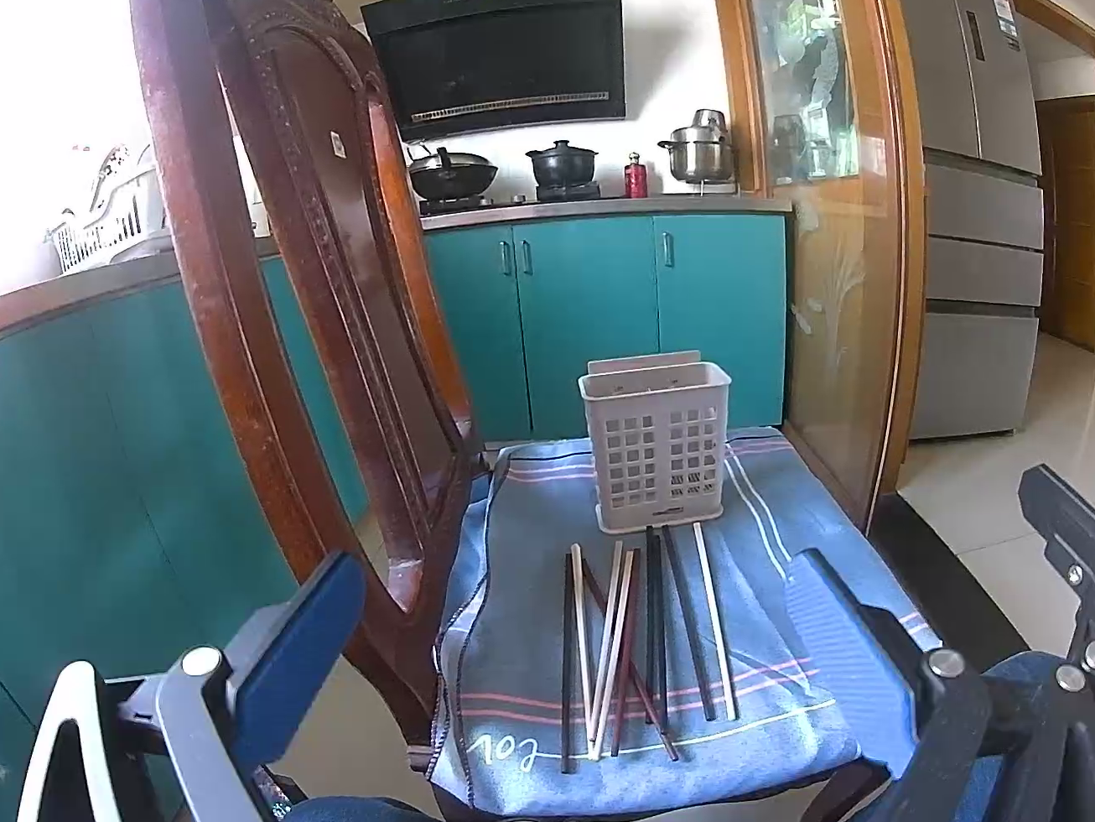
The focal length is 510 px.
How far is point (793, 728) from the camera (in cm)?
24.3
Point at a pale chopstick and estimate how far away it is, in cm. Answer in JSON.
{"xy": [726, 673], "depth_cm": 29.3}
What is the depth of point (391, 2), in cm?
103.9
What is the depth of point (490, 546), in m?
0.43
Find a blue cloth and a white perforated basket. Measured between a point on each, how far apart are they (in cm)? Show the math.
Blue cloth: pixel (498, 715), depth ≈ 27.4 cm
White perforated basket: pixel (656, 412), depth ≈ 40.0 cm
Difference in the image plane ≈ 21.8 cm
Depth difference = 40.0 - 27.4 = 12.6 cm
Straight-line distance = √(difference in the image plane² + depth difference²) = √(21.8² + 12.6²) = 25.2 cm
